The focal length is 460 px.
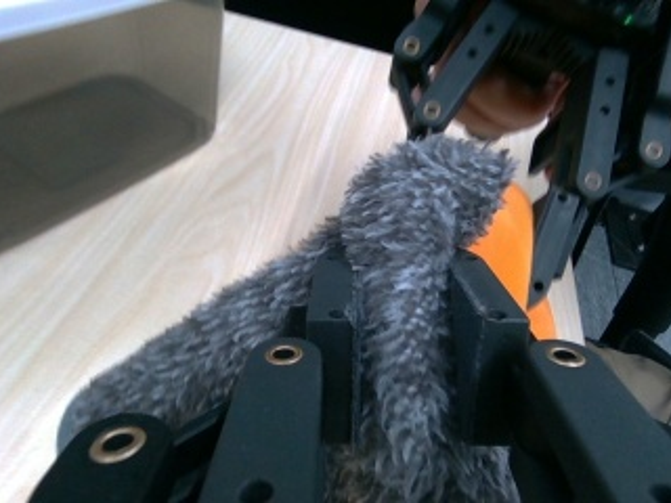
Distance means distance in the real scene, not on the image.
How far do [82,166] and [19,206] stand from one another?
0.039 meters

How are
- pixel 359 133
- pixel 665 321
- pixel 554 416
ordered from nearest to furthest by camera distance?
pixel 554 416 < pixel 359 133 < pixel 665 321

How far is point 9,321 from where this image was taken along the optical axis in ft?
0.774

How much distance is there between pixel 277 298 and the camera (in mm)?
101

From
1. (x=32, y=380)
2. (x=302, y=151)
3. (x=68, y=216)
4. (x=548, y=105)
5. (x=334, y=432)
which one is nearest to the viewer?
(x=334, y=432)

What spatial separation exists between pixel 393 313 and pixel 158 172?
27.5 centimetres

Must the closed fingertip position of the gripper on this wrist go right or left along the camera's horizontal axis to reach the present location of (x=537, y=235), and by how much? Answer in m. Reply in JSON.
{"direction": "right", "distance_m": 0.039}

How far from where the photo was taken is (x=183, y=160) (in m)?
0.332

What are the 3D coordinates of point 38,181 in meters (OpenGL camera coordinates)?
(-0.161, 0.038, -0.255)

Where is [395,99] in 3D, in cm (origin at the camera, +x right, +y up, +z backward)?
(5.7, 14.4, -42.9)

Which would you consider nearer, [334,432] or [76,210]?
[334,432]

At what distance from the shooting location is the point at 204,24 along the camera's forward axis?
27.9 cm

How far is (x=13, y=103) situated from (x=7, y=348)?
0.381 feet

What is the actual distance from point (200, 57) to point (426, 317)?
0.266 meters

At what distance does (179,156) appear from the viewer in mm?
334

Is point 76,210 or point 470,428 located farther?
point 76,210

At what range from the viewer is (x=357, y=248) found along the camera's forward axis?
0.339 feet

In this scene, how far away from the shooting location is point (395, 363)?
0.275ft

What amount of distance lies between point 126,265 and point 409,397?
230 millimetres

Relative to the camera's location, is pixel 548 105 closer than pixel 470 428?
No

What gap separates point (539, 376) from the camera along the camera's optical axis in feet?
0.215

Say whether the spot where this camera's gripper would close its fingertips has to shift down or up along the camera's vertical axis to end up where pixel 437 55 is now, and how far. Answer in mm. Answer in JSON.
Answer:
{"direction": "up", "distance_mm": 74}

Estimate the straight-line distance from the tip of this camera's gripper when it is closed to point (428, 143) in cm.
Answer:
3.6

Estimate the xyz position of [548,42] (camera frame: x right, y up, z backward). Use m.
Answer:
(0.072, 0.070, -0.149)

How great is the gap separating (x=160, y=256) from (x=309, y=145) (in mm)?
150

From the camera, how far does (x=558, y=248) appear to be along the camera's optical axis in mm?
119

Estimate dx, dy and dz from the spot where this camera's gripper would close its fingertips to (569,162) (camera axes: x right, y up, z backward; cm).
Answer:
(5.9, 3.6, -2.7)
